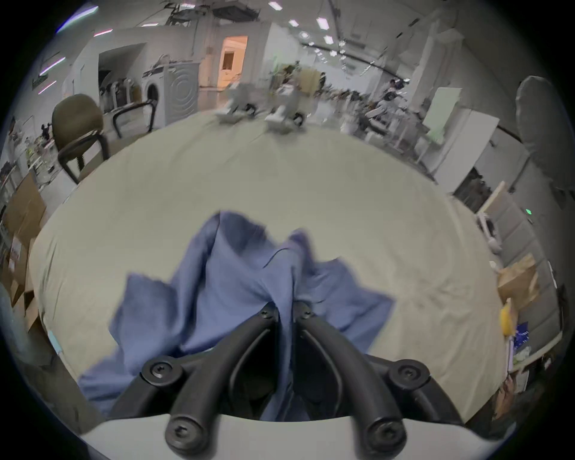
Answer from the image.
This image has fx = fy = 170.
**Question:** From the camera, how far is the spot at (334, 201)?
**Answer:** ~35.6 cm

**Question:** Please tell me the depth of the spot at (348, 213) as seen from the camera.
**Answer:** ~34.1 cm

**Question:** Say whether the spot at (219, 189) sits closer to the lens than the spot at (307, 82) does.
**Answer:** yep

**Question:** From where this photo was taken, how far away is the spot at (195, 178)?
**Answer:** ~31.5 cm

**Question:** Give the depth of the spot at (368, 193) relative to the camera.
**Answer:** ~42.2 cm

